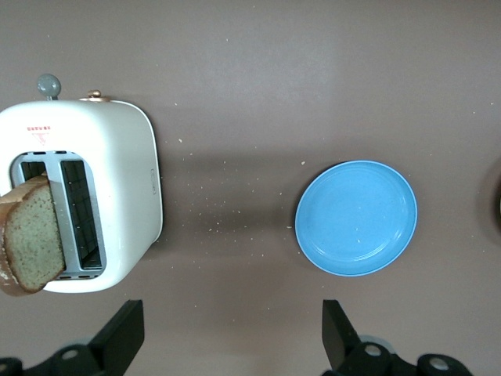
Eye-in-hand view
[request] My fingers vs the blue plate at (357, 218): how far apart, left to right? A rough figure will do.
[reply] Right 18 cm.
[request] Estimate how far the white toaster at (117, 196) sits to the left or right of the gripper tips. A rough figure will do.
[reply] Left 14 cm.
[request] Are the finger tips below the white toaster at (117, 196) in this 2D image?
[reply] Yes.
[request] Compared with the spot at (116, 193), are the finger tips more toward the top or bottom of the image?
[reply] Bottom.
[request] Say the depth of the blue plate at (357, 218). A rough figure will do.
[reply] 51 cm.
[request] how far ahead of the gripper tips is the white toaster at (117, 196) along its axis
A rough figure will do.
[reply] 17 cm.
